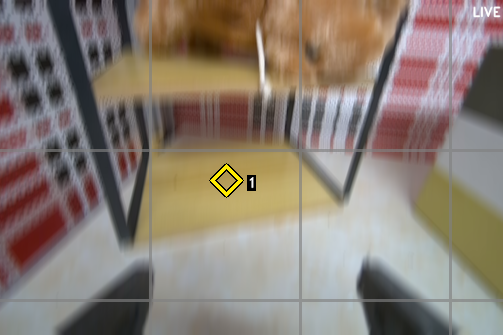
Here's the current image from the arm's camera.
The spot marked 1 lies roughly 26 centimetres from the fingertips.
